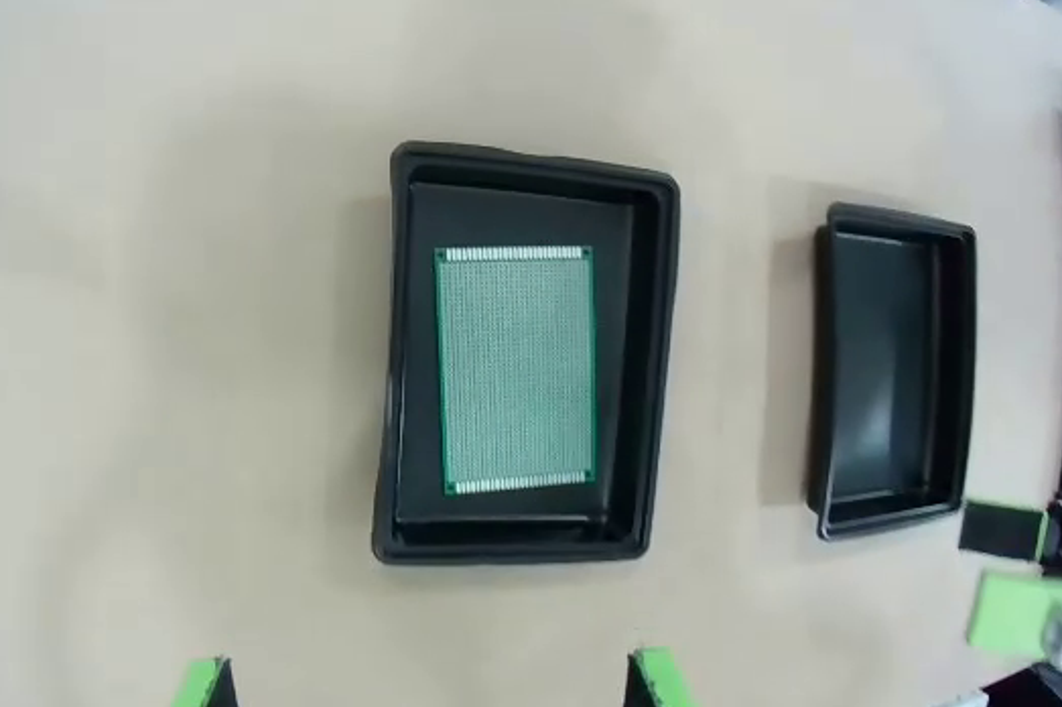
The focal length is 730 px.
Actual length of the shallow black rectangular plastic tray @ column 459, row 196, please. Use inches.

Looks like 7.5 inches.

Depth to the shallow black rectangular plastic tray @ column 459, row 196, please. Use inches.

Depth: 13.2 inches.

